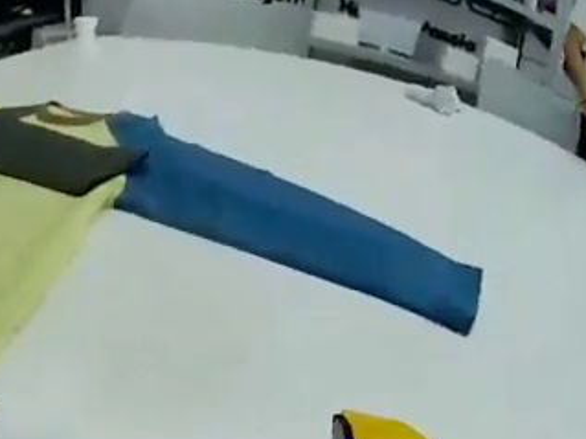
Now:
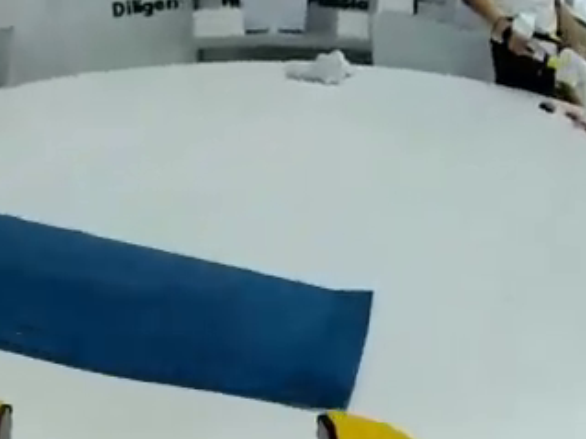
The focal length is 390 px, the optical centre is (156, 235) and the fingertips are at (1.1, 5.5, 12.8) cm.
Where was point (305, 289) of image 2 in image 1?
[434, 254]
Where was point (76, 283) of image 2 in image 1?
[272, 207]
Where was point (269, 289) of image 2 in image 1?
[409, 246]
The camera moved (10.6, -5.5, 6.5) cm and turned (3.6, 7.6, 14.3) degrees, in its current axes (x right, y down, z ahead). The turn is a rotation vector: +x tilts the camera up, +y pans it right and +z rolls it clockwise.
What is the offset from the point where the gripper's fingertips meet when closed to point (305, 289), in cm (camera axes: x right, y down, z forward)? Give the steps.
In image 1: (434, 254)
Lens distortion: too large to triangulate
Depth ~ 23.6 cm
Right of the camera ~ 9.6 cm
Down from the camera ~ 3.5 cm
Offset = (right, down, depth) - fingertips = (9.6, 3.5, 23.6) - (1.1, 5.5, 12.8) = (8.5, -2.0, 10.8) cm
Would closing now pinch that exact spot? no
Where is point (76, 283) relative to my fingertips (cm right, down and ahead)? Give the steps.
In image 1: (272, 207)
Lens distortion: small
Corrected for the turn = (272, 207) rotated by (-3.6, -7.6, -14.3) degrees = (211, 211)
Disparity in x = 211 - 76 = 135 px
Pixels from centre = 211 - 156 = 55 px
Depth = (focal length * move right - pixels from centre * move ahead) / disparity = (390 * 10.6 - 55 * 6.5) / 135 = (4134 - 357.5) / 135 = 3776.5 / 135 = 28.0 cm
Right of the camera ~ -5.8 cm
Down from the camera ~ 3.6 cm
Offset = (right, down, depth) - fingertips = (-5.8, 3.6, 28.0) - (1.1, 5.5, 12.8) = (-6.9, -1.9, 15.2) cm
Would closing now pinch that exact spot? no
